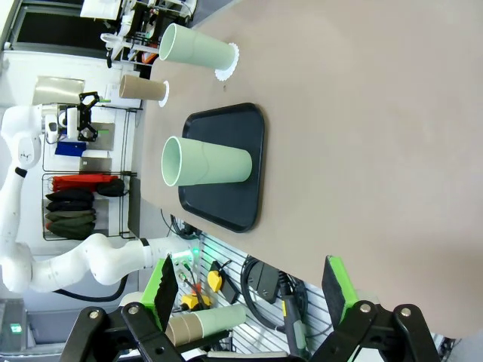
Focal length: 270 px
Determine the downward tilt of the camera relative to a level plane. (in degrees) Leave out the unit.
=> 38
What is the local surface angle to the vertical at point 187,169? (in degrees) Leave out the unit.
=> 8
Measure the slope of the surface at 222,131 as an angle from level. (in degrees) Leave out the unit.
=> 1
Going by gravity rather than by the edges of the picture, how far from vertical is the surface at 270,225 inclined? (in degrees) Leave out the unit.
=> 90
